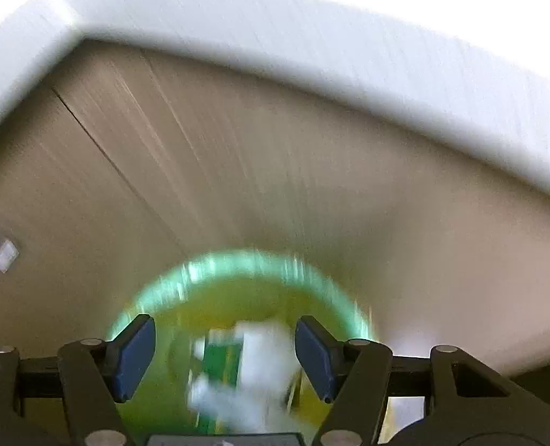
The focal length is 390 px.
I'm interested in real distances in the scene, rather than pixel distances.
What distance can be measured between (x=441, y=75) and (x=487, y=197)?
0.081m

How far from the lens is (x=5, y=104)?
201 mm

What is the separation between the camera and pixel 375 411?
6.7 centimetres

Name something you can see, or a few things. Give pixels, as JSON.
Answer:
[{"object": "green trash bin", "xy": [165, 290]}]

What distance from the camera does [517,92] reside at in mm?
107

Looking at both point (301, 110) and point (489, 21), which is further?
point (301, 110)

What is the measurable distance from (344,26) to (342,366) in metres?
0.109

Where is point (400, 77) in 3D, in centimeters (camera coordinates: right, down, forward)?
(4.6, -5.2, 13.2)

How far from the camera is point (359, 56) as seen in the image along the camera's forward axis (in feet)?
0.444

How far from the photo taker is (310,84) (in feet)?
0.533

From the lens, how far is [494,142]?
0.128m

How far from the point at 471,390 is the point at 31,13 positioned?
27.1cm

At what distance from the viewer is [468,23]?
0.101 m

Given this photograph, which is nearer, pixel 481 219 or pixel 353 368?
pixel 353 368

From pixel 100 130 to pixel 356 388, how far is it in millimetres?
281

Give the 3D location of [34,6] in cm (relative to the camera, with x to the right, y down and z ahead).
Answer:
(-13.9, -13.3, 18.3)

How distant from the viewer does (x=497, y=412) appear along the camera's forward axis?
61 mm

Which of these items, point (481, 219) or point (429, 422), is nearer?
point (429, 422)
